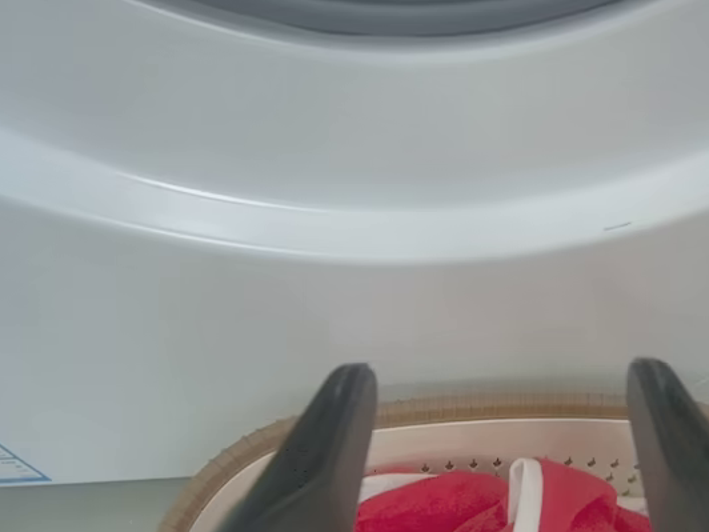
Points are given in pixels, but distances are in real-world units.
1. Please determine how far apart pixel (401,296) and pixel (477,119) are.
About 3.1 inches
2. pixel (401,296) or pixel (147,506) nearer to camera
Pixel (401,296)
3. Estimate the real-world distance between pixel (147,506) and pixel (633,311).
About 12.2 inches
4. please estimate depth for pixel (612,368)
About 11.5 inches
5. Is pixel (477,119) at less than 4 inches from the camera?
No
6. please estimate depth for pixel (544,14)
About 6.9 inches
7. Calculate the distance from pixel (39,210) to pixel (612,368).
About 9.4 inches
